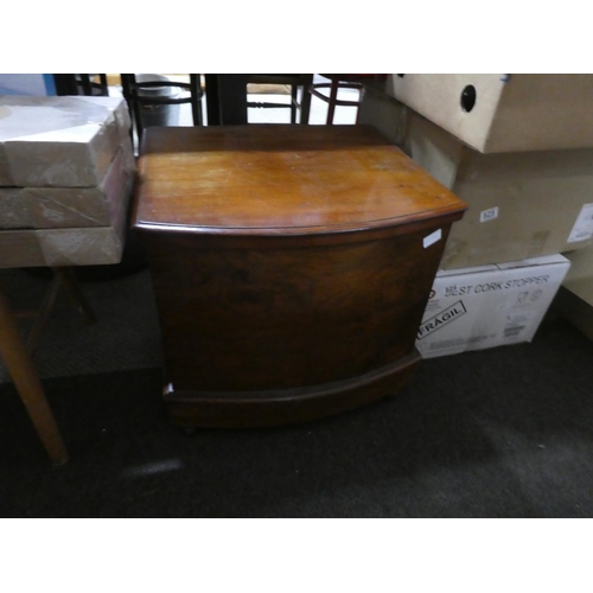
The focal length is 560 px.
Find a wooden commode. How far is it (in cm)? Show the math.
Location: (287, 267)
Endpoints: (237, 426), (327, 127)
Span in pixels = √((327 - 237)² + (426 - 127)²) = 312 px
Real span ≈ 58.8 cm
Depth = focal length · real span / span in pixels = 560 · 58.8 / 312 = 105.5 cm
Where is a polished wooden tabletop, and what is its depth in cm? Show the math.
Location: (280, 182)
Endpoints: (140, 177), (465, 205)
Span in pixels = √((465 - 140)² + (205 - 177)²) = 326 px
Real span ≈ 61.1 cm
Depth = focal length · real span / span in pixels = 560 · 61.1 / 326 = 105.0 cm
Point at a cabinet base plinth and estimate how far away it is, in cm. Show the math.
Location: (286, 400)
Endpoints: (172, 416), (412, 374)
Span in pixels = √((412 - 172)² + (416 - 374)²) = 244 px
Real span ≈ 51.5 cm
Depth = focal length · real span / span in pixels = 560 · 51.5 / 244 = 118.2 cm
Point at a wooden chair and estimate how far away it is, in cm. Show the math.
Location: (144, 100)
Endpoints: (123, 96), (202, 96)
Span in pixels = 202 - 123 = 79 px
Real span ≈ 27.0 cm
Depth = focal length · real span / span in pixels = 560 · 27.0 / 79 = 191.4 cm
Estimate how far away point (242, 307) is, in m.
1.02
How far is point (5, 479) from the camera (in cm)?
114.9
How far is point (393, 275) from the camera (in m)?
1.07
